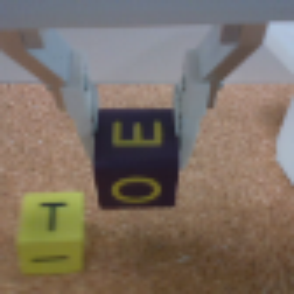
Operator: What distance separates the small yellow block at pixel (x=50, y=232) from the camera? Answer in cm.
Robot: 20.4 centimetres.
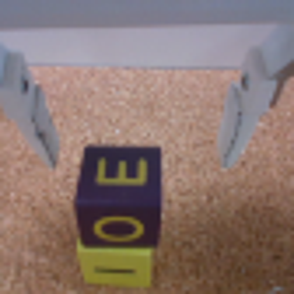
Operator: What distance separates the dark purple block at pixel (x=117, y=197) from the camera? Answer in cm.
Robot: 15.0 centimetres.
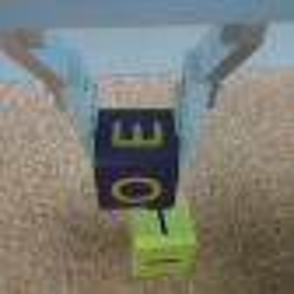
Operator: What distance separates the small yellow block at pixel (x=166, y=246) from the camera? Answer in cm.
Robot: 20.0 centimetres.
